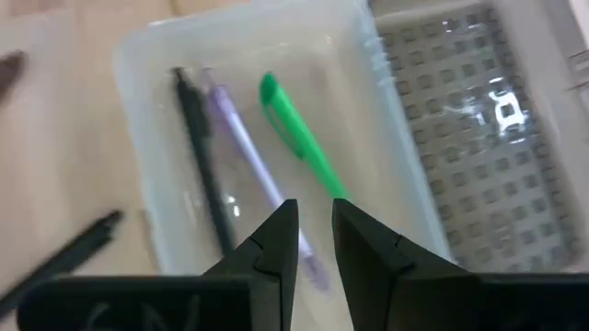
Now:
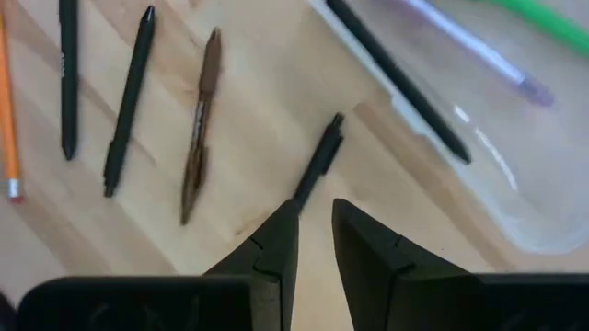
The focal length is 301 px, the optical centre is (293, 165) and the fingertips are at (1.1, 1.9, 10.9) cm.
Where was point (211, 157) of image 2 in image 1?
out of view
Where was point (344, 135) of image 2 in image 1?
[116, 235]
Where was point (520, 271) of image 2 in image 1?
out of view
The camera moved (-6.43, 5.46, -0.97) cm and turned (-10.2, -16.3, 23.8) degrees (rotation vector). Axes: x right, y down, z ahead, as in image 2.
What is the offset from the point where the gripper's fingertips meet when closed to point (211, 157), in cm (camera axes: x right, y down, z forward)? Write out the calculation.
Match in image 1: out of view, so can't triangulate
Depth ≈ 22.2 cm
Right of the camera = (x − centre x) × depth ÷ focal length = (211 − 293) × 22.2 ÷ 301 = -6.0 cm
Down from the camera = (y − centre y) × depth ÷ focal length = (157 − 165) × 22.2 ÷ 301 = -0.6 cm
From the fingertips = (right, down, depth) − fingertips = (-6.0, -0.6, 22.2) − (1.1, 1.9, 10.9) = (-7.1, -2.5, 11.3) cm
Between the fingers? no
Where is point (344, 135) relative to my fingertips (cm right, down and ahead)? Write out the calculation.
Match in image 1: (116, 235)
Lens distortion: small
Corrected for the turn = (116, 235) rotated by (10.2, 16.3, -23.8) degrees = (245, 217)
Parallax in x = 245 − 344 = -99 px
Pixels from centre = 245 − 293 = -48 px
Depth = (focal length × move right − pixels from centre × move ahead) ÷ parallax = (301 × (-6.43) − (-48) × (-0.97)) ÷ (-99) = (-1935.43 − 46.56) ÷ (-99) = -1981.99 ÷ (-99) = 20.0 cm
Right of the camera = (x − centre x) × depth ÷ focal length = (344 − 293) × 20.0 ÷ 301 = 3.4 cm
Down from the camera = (y − centre y) × depth ÷ focal length = (135 − 165) × 20.0 ÷ 301 = -2.0 cm
From the fingertips = (right, down, depth) − fingertips = (3.4, -2.0, 20.0) − (1.1, 1.9, 10.9) = (2.3, -3.9, 9.1) cm
Between the fingers? no
